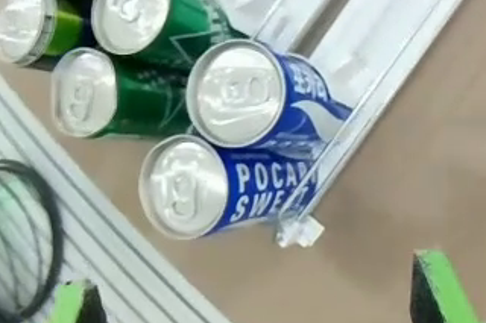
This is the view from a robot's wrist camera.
**If the picture were mirrored horizontally, on which side of the green can at x=104, y=96 would the blue Pocari Sweat can at x=255, y=96 show up, right or left?**
Left.

**Starting your eye at the blue Pocari Sweat can at x=255, y=96 in the image and moving it to the green can at x=104, y=96, does your gaze move left or right?**
Left.

